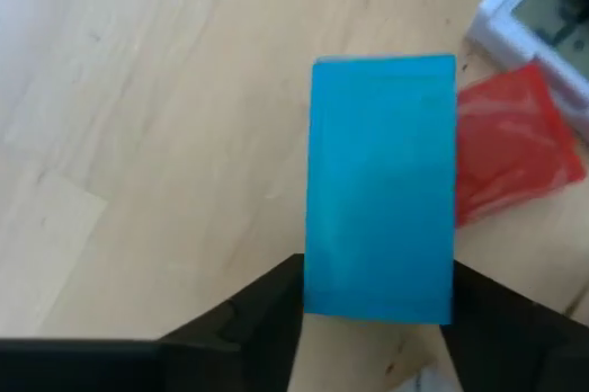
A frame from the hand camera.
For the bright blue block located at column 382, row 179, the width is 1.3 inches.
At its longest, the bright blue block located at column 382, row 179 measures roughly 2.4 inches.
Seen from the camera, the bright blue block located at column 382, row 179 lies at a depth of 3.3 inches.
